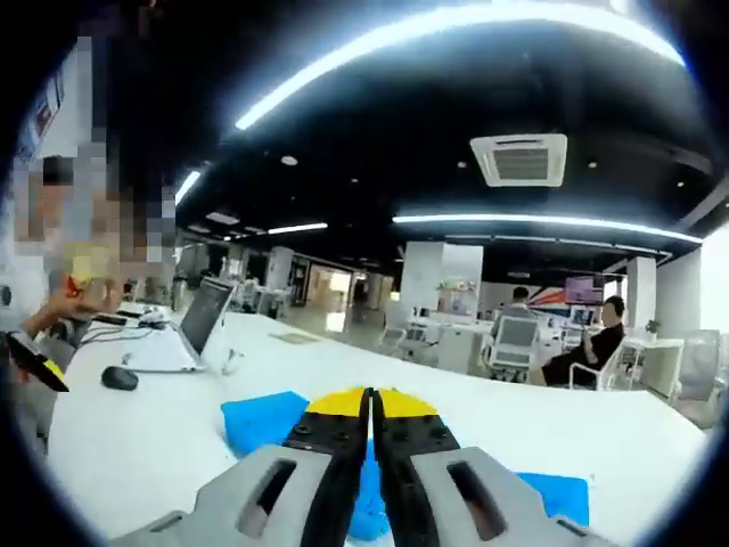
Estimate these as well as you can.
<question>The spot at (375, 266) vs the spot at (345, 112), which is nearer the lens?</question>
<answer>The spot at (345, 112)</answer>
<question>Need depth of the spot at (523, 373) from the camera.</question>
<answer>Around 2.04 metres</answer>
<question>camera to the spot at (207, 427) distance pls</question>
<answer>Around 0.28 metres</answer>
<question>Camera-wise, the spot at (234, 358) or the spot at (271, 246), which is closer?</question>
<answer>The spot at (234, 358)</answer>
